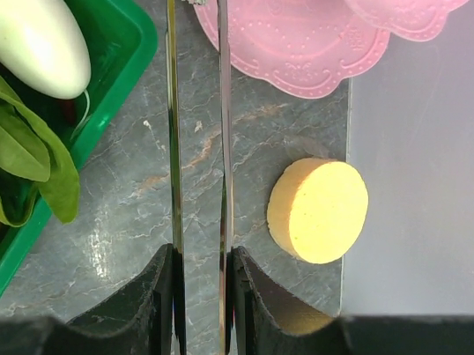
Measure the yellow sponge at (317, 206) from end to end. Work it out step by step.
True size ≈ 10.2 cm
Endpoints: (304, 260), (329, 160)
Apparent size = √((329 - 304)² + (260 - 160)²) = 103 px
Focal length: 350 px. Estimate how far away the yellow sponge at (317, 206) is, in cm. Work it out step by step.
Distance = focal length · true size / apparent size = 350 · 10.2 / 103 = 34.7 cm
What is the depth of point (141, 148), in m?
0.296
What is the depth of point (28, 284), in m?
0.279
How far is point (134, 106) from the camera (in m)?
0.286
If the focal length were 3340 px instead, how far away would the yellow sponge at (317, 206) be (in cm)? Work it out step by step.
Distance = focal length · true size / apparent size = 3340 · 10.2 / 103 = 330.8 cm
